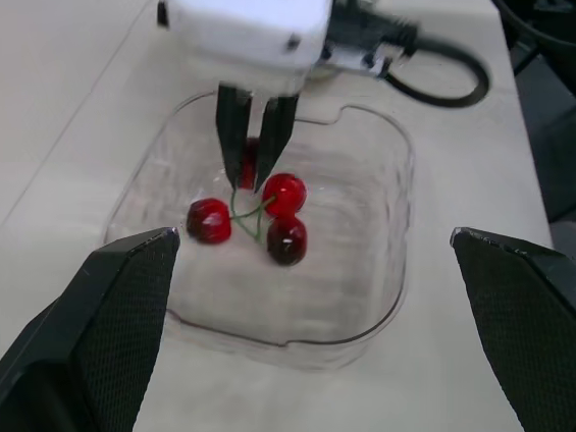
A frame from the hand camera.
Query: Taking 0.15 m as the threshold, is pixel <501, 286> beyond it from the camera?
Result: no
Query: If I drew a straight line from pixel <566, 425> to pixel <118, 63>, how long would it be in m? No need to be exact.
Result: The real-world distance between pixel <566, 425> and pixel <118, 63> is approximately 0.42 m.
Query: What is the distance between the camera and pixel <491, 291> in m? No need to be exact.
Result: The camera sees pixel <491, 291> at a depth of 0.09 m.
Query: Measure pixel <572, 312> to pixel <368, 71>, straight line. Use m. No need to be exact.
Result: The 3D distance between pixel <572, 312> and pixel <368, 71> comes to 0.13 m.
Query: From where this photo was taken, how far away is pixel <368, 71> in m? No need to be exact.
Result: Pixel <368, 71> appears at a camera distance of 0.17 m.
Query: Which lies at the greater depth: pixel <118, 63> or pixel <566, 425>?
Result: Depth comparison of pixel <118, 63> and pixel <566, 425>: the farther is pixel <118, 63>.
